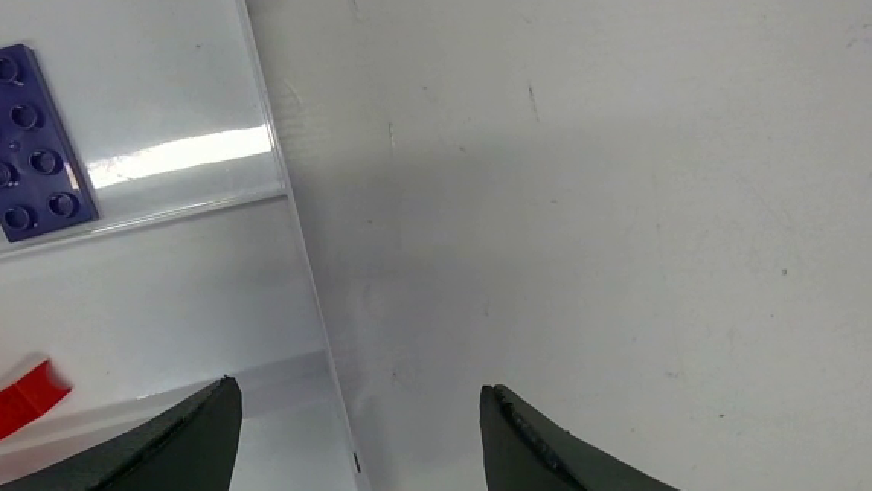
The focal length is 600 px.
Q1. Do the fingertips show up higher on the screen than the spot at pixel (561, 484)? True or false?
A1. true

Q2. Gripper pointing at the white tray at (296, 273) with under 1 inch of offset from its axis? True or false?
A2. false

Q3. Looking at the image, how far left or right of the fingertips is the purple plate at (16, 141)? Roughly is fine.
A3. left 5 inches

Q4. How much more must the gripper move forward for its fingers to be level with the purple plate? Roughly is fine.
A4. 4 inches

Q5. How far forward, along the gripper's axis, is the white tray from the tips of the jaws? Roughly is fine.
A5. 4 inches

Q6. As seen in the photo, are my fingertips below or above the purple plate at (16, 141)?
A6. below

